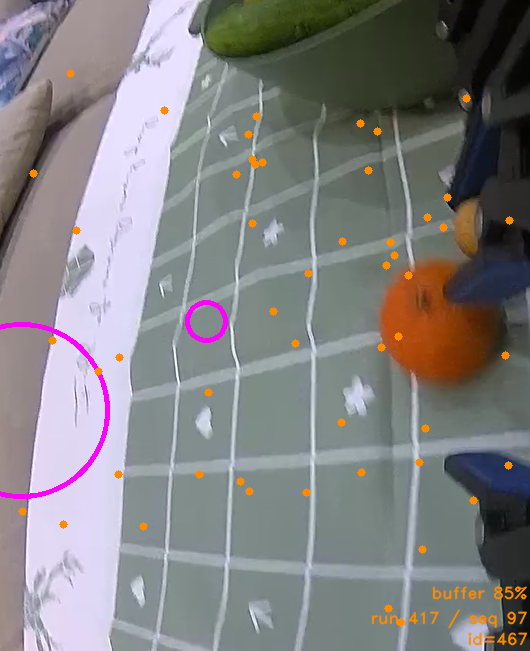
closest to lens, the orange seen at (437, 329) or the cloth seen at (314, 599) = orange
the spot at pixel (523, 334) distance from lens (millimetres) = 181
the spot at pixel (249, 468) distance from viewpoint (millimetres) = 250
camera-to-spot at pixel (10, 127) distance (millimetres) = 632
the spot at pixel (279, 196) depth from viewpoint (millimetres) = 293
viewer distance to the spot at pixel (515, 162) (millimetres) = 91
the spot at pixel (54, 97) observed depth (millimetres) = 751
